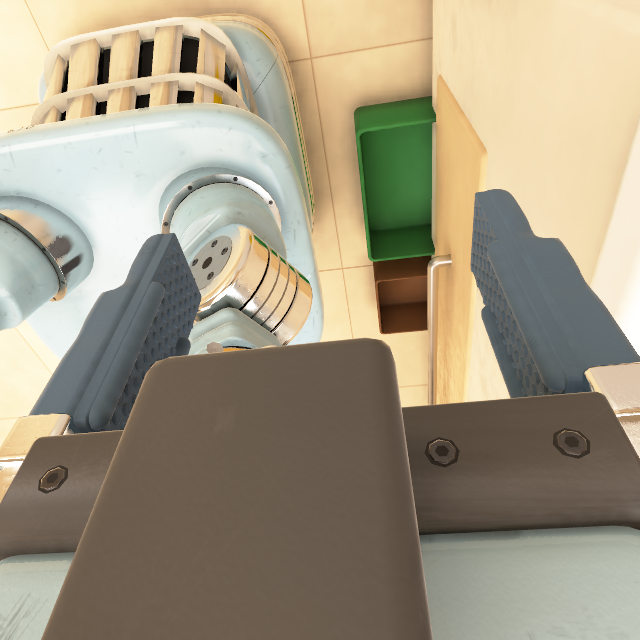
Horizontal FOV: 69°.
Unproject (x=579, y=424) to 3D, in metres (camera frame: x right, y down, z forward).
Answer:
(0.037, 0.015, 0.067)

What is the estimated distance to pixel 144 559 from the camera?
0.040 metres

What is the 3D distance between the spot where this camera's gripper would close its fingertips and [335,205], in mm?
987

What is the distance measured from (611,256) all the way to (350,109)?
2.716ft

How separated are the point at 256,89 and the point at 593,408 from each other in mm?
837

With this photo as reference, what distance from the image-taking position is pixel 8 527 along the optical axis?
7.0 centimetres

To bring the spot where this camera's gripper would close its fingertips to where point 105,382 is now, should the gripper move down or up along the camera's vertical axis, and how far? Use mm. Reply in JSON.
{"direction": "down", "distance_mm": 38}

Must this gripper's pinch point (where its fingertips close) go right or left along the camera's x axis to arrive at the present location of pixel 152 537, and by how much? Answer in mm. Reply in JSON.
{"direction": "left", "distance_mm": 17}

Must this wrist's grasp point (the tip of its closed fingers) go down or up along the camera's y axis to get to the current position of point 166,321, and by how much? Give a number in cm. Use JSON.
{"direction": "down", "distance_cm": 2.4}

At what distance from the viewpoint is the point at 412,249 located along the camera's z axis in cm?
106.0

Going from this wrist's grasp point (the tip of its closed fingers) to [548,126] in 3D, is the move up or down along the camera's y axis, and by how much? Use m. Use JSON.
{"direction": "up", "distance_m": 0.125}

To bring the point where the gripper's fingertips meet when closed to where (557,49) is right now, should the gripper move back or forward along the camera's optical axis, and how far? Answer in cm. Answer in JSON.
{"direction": "forward", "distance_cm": 17.5}

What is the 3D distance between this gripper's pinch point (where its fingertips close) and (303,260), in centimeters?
55.5

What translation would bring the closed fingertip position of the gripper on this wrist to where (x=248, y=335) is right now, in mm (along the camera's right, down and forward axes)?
(-68, 38, 277)

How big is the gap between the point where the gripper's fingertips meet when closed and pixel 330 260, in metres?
1.068

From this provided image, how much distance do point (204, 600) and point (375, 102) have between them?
1036mm

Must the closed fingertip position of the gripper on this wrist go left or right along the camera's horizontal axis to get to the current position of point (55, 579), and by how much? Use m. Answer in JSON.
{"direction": "left", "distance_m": 0.037}

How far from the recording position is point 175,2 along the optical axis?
0.848 metres

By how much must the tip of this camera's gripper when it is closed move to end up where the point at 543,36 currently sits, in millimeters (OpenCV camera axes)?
(167, -190, 196)

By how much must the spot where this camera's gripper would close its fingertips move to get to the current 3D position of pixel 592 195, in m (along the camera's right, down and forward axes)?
(0.174, -0.057, 0.145)
